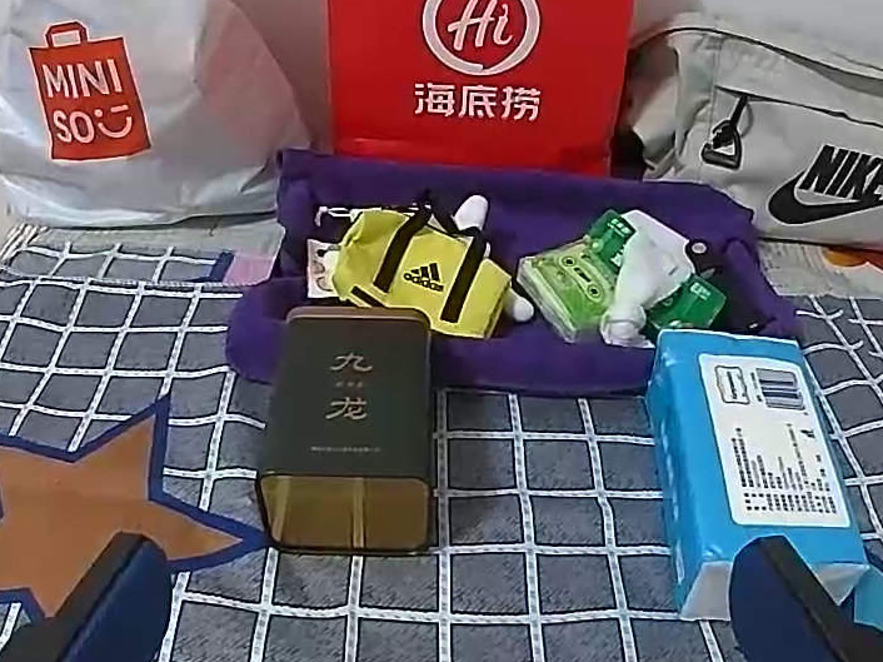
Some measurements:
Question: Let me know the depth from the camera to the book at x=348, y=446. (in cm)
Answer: 34.4 cm.

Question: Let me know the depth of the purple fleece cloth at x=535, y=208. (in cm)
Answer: 60.7 cm.

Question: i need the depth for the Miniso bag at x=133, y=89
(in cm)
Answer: 47.1 cm.

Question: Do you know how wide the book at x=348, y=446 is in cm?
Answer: 7.8 cm.

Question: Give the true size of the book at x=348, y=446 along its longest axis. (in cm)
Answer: 13.0 cm.

